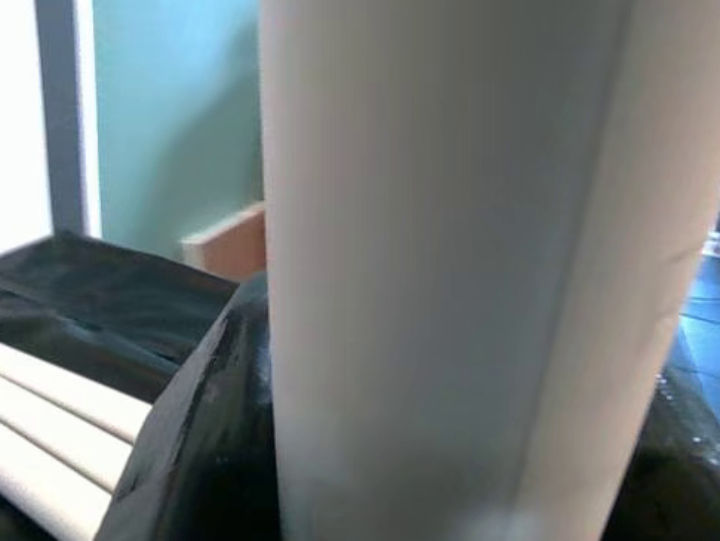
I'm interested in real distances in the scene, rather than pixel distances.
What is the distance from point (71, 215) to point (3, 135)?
17.6 centimetres

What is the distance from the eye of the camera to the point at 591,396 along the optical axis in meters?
0.06

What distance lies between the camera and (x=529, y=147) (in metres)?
0.05

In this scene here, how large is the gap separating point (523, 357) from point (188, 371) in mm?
37

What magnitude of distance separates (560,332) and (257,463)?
3.2 centimetres

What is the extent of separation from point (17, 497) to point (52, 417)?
0.221ft

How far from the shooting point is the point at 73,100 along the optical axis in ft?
2.69

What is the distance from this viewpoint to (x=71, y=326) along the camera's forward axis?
1.843 ft

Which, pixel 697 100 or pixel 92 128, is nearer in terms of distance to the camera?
pixel 697 100

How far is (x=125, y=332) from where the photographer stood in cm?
56.7

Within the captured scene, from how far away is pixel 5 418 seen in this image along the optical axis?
0.41 meters

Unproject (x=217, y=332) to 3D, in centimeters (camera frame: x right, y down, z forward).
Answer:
(-1.8, 0.8, 7.3)

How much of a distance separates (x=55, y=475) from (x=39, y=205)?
0.55 m

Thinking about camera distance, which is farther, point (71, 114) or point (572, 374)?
point (71, 114)

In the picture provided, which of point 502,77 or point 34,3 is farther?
point 34,3

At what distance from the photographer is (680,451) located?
0.207 ft

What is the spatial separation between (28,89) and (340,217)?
0.84 metres

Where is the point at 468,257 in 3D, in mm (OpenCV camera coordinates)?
(9, -1, 50)

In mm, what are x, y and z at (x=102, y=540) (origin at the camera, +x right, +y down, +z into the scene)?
(-25, 26, 57)

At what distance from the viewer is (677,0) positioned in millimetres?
41

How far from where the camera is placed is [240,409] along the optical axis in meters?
0.06
